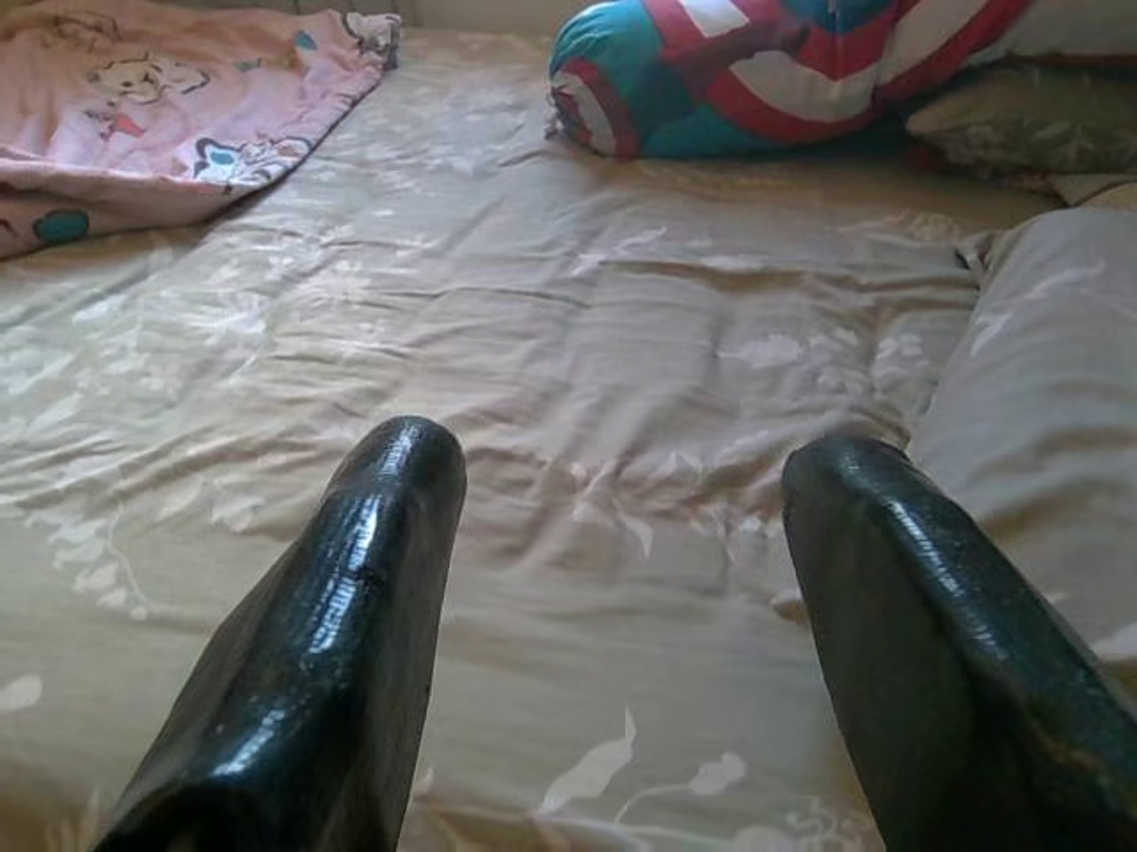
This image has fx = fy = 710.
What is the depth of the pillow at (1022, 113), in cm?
83.8
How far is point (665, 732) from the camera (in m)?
0.39
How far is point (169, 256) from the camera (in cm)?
75.2
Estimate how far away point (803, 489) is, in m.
0.10
